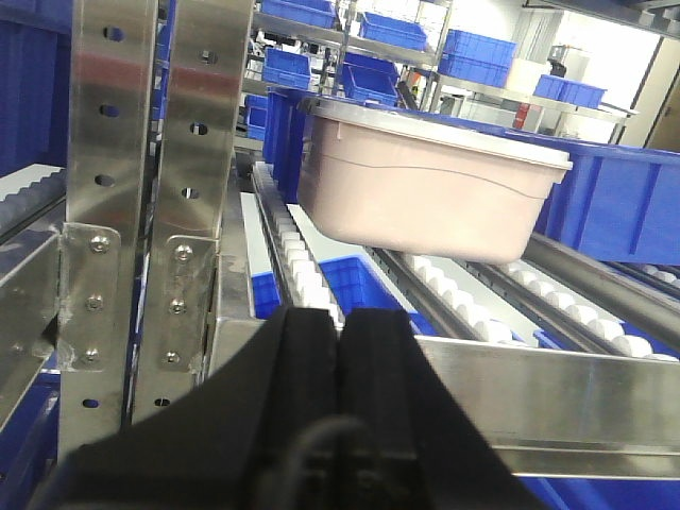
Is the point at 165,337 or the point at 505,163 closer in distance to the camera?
the point at 165,337

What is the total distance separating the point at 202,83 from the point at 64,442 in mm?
320

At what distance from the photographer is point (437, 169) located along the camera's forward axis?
0.583 m

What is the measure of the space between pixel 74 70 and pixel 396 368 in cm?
32.1

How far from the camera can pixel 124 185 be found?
0.371m

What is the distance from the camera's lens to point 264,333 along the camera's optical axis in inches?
4.03

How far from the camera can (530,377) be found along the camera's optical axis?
1.196 feet

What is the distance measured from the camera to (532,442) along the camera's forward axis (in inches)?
14.86

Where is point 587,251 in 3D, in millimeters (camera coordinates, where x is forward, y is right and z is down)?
(812, 399, 32)

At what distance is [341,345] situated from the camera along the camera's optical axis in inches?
3.93

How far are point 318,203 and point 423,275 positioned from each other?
0.477 ft

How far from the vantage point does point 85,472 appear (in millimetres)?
56

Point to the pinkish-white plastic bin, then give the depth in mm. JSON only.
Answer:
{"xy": [425, 185], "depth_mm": 587}

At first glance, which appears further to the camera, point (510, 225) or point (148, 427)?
point (510, 225)

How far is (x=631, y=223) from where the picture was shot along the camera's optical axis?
0.813m

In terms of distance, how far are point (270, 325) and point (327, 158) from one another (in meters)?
0.495

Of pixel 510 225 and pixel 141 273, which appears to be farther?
pixel 510 225

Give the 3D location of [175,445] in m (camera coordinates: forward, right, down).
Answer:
(0.065, -0.018, 0.026)
